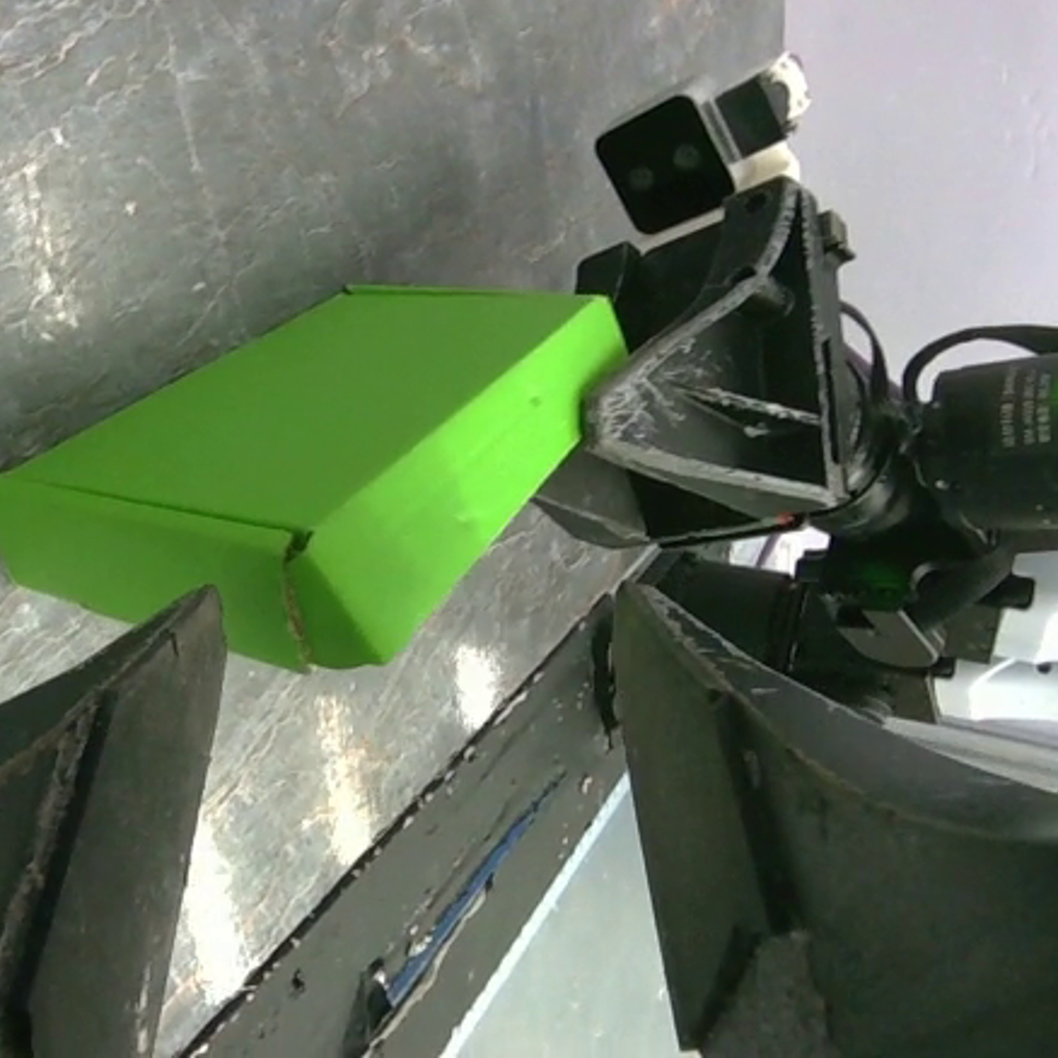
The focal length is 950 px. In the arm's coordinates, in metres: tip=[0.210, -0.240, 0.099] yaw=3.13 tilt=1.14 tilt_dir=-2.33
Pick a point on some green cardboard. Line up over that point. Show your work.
Green cardboard: at (329, 472)
Spot straight below the gripper: (379, 598)
Error right in the picture ≈ 0.007 m (measured in the arm's xy plane; from this camera angle, the point appears left of the landing spot)
Error up in the picture ≈ 0.019 m
Picture right, in the arm's axes = (cos(yaw), sin(yaw)) = (cos(3.13), sin(3.13)) = (-1.000, 0.012)
Picture up, in the arm's axes = (-sin(yaw), cos(yaw)) = (-0.012, -1.000)
Move = error right · picture right + error up · picture up = 0.007 · (-1.000, 0.012) + 0.019 · (-0.012, -1.000) = (-0.007, -0.019) m
Target = tip + move = (0.210, -0.240) + (-0.007, -0.019) = (0.203, -0.259) m
Distance to move = √((-0.007)² + (-0.019)²) = 0.02025 m
Already lined up (within 0.02 m)? 0.02025 ≥ 0.02, so no
